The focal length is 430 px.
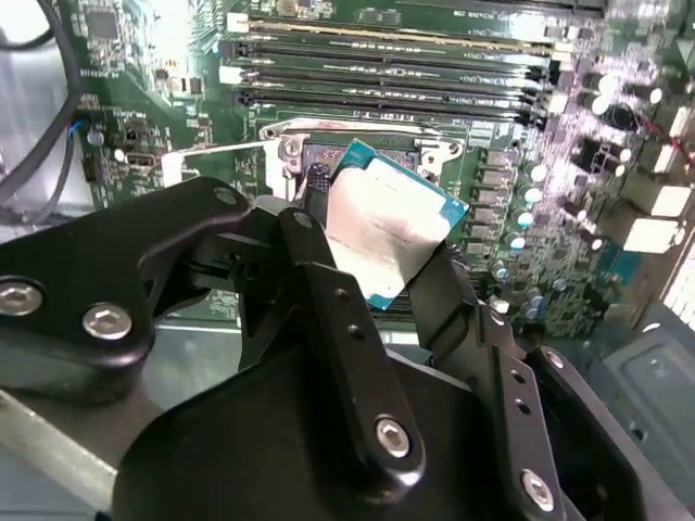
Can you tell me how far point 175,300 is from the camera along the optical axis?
10.0 cm

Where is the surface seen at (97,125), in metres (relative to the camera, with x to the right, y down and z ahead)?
(-0.124, -0.066, 0.213)

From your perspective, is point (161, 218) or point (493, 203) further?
point (493, 203)

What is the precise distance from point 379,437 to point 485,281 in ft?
0.69

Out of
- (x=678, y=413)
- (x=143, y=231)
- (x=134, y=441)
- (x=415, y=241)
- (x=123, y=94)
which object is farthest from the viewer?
(x=123, y=94)

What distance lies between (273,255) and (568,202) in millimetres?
193

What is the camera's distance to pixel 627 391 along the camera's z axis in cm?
21.0

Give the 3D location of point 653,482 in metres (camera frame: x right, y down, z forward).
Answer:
(0.060, 0.044, 0.083)

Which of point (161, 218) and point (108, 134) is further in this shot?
point (108, 134)

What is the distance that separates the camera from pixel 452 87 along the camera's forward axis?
204 millimetres

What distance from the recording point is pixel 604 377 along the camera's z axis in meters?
0.23

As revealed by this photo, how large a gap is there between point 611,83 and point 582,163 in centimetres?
4.1

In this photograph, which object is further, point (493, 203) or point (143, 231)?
point (493, 203)

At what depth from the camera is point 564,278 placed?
26.0 centimetres

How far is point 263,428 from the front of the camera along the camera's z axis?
0.06 meters

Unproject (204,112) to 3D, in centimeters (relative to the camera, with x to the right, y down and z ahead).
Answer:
(-6.9, -7.2, 21.1)

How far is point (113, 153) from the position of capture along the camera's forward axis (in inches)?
8.68

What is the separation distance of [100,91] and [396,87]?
5.62 inches

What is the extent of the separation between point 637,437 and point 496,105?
17.0 cm

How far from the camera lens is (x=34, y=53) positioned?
0.21 meters

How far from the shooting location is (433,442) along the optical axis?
73 millimetres

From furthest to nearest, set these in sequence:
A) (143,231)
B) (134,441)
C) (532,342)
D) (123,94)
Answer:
(532,342), (123,94), (143,231), (134,441)

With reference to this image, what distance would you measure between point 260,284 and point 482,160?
0.518 feet
